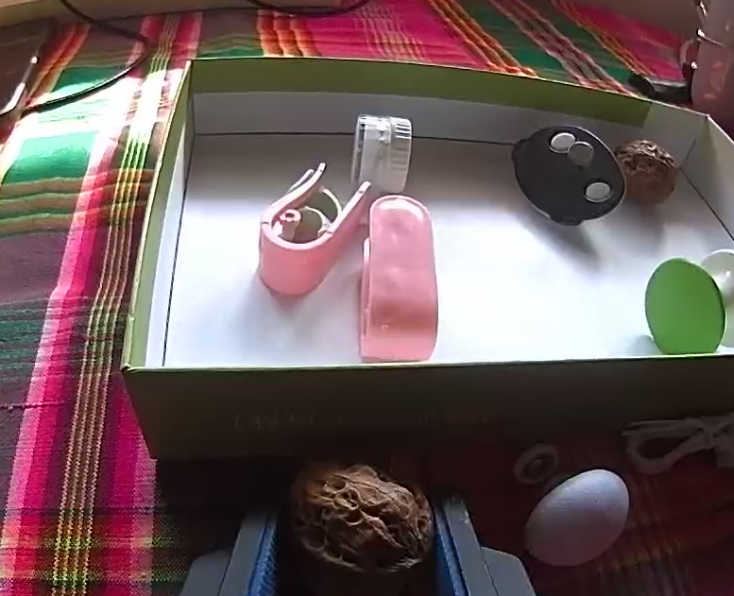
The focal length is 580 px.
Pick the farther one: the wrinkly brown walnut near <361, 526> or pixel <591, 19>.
pixel <591, 19>
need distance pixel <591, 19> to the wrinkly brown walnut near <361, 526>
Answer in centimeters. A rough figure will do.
About 52 centimeters, straight-line.
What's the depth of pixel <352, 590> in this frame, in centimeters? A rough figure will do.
10 centimeters from the camera.
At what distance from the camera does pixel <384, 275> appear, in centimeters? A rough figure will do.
15 centimeters.
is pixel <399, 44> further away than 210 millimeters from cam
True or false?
True.
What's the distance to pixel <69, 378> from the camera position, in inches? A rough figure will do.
Pixel <69, 378> sits about 6 inches away.
